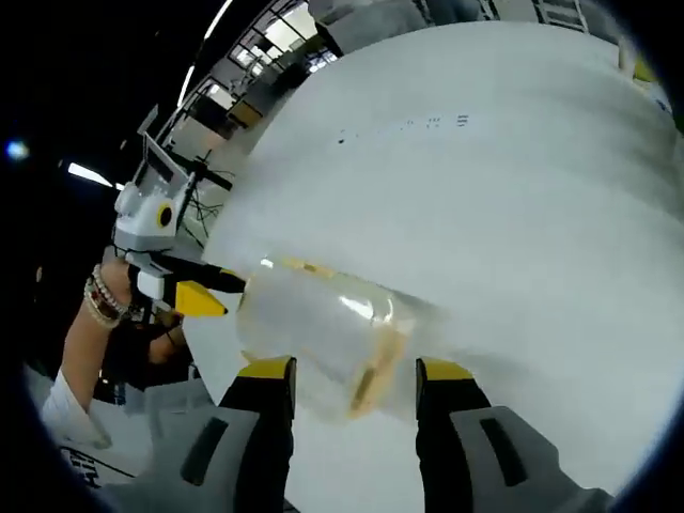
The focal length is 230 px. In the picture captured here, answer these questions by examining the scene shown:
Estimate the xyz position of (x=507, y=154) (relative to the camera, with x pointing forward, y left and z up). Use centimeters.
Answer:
(18.4, -17.0, 11.6)

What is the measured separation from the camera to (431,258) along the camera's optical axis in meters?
0.204

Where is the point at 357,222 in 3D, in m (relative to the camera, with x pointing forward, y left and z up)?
(0.273, -0.008, 0.046)

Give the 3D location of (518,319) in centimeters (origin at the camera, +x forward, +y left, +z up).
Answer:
(14.0, -13.4, -4.7)

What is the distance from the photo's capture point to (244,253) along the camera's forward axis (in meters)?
0.426

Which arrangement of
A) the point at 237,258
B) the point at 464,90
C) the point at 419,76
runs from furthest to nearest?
the point at 237,258 → the point at 419,76 → the point at 464,90

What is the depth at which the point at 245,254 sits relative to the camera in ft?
1.385

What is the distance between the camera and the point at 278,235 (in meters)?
0.368

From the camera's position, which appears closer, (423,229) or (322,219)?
(423,229)

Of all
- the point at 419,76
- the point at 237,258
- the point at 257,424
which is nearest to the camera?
the point at 257,424

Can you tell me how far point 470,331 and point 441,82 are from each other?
387mm

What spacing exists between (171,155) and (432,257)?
78.9 cm

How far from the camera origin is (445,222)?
0.207m

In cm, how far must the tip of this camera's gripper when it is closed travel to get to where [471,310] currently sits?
9.8

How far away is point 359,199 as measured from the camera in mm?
285

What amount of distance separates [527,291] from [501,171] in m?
0.125

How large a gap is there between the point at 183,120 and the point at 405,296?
19.850 feet

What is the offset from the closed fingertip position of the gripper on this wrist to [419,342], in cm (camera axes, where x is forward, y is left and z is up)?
(5.6, -4.9, -1.7)

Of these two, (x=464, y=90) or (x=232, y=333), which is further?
(x=232, y=333)

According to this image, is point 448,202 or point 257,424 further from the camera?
point 448,202

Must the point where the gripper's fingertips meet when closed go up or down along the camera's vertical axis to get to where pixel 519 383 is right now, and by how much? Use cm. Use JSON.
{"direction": "down", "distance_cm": 4.0}

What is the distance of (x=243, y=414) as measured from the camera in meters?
0.054

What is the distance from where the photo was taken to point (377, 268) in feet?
0.769

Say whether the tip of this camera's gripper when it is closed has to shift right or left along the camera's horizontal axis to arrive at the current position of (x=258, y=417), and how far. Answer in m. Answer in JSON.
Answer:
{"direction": "left", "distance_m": 0.041}

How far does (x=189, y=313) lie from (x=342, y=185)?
0.256 meters

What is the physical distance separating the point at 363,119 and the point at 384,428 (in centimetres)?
45.3

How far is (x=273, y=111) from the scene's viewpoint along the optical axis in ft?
11.688
